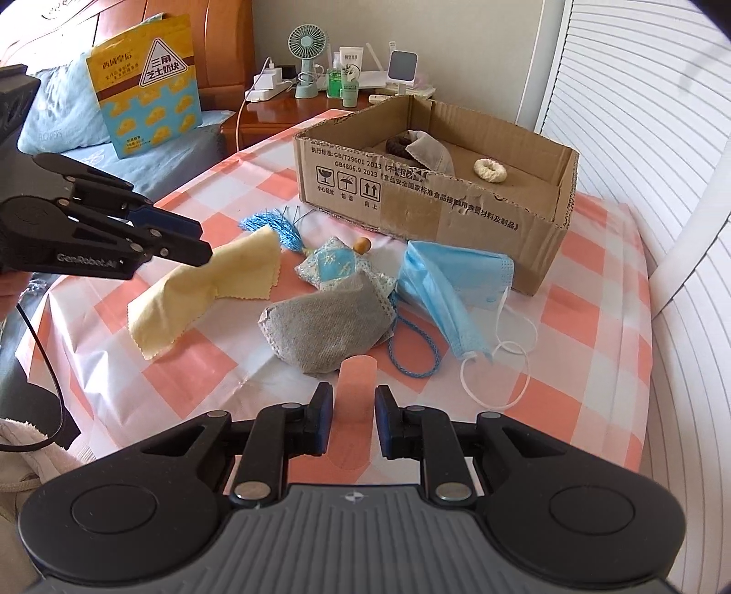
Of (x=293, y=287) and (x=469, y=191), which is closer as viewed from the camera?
(x=469, y=191)

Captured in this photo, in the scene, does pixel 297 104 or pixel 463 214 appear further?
pixel 297 104

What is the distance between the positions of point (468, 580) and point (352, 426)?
0.334ft

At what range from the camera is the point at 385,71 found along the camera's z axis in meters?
0.773

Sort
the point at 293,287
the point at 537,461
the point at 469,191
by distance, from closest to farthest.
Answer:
1. the point at 537,461
2. the point at 469,191
3. the point at 293,287

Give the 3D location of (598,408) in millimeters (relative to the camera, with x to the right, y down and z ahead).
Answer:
(178, 70, 198)

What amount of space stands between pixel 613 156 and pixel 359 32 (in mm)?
754

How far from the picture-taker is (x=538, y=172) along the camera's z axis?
1.261ft

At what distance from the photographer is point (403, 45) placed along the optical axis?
2.448 feet

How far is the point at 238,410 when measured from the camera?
0.200 meters

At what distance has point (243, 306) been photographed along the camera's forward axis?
0.832 ft

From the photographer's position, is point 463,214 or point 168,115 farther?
point 168,115

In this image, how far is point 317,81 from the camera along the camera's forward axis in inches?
29.49

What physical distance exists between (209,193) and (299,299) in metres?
0.223

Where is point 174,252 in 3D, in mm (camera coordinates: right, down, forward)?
(-110, -36, 183)

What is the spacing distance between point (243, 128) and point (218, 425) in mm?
729

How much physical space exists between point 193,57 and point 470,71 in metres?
0.746

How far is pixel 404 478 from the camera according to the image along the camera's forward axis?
178 mm

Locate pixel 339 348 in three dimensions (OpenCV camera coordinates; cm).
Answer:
(-1.1, 2.3, 21.4)

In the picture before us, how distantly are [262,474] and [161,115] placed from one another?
83.4cm

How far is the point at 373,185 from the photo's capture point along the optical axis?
0.273 metres

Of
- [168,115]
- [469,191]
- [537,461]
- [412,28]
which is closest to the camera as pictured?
[537,461]

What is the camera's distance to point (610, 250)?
31.7cm
